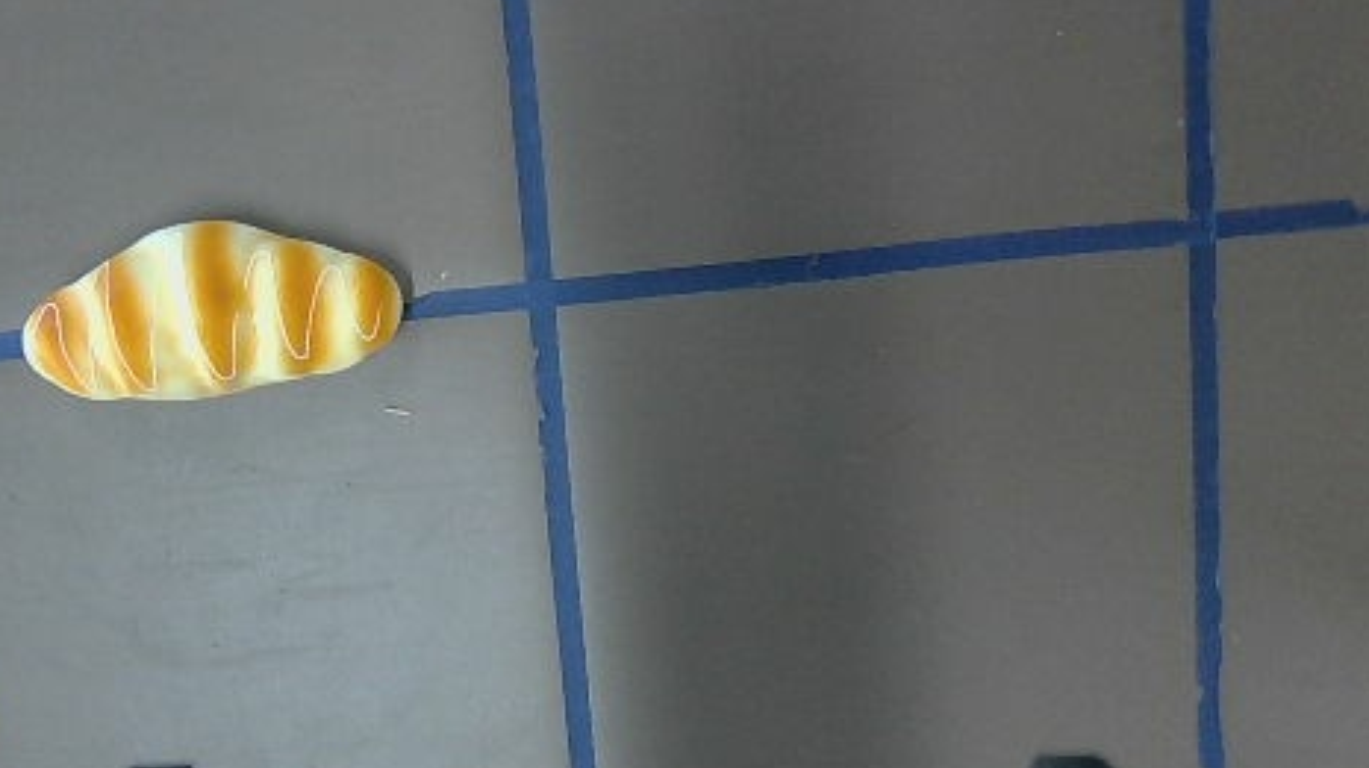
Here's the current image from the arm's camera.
Let me know the length of the toy bread loaf.
1: 9.6 cm
2: 18.9 cm
3: 13.5 cm
4: 6.8 cm
3: 13.5 cm
What distance separates the toy bread loaf from the camera?
1: 48.1 cm
2: 96.6 cm
1: 48.1 cm
With the gripper opened to 10 cm, will the toy bread loaf fit between the fingers?
1: No
2: Yes
2: Yes
